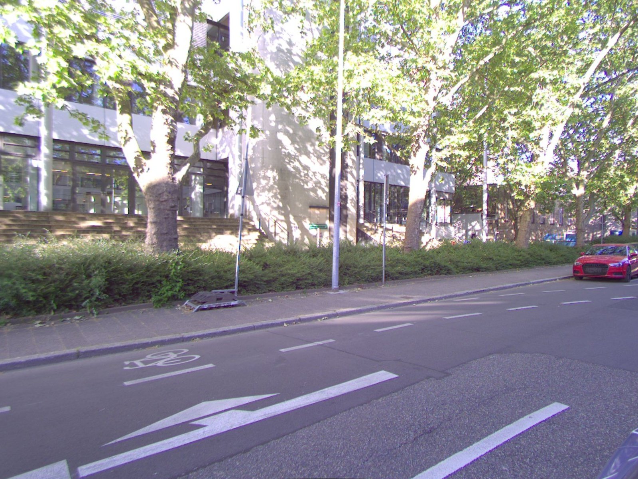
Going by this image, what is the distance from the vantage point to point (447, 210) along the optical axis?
3640cm

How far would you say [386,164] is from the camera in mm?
30957

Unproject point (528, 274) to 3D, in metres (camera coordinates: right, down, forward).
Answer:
(8.48, 1.33, 15.82)

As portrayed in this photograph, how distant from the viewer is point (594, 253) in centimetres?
1554

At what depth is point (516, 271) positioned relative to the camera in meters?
16.8

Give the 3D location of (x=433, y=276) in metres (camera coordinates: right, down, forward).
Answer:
(3.93, 1.22, 13.51)

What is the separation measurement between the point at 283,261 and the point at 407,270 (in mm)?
4254

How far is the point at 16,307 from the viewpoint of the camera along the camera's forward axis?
658 cm

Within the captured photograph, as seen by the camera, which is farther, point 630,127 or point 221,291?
point 630,127

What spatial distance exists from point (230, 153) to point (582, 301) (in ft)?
55.1

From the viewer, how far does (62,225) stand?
13510mm

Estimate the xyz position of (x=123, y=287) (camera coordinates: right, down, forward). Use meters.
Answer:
(-3.69, 0.88, 7.59)

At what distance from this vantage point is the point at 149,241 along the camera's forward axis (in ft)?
28.1

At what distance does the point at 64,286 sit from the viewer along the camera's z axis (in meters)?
7.06

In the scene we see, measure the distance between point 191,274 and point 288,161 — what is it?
1200 centimetres

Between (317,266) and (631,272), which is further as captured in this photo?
(631,272)

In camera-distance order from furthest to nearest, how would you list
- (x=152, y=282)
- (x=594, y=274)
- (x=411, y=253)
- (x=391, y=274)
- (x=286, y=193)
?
(x=286, y=193) > (x=594, y=274) > (x=411, y=253) > (x=391, y=274) > (x=152, y=282)

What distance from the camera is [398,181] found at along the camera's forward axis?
31.9 metres

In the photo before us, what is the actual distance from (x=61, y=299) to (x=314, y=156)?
15.0 m

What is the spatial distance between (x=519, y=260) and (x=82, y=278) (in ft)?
55.8

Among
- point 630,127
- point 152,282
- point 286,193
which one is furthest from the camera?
point 630,127

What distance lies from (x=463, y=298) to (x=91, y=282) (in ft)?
27.9
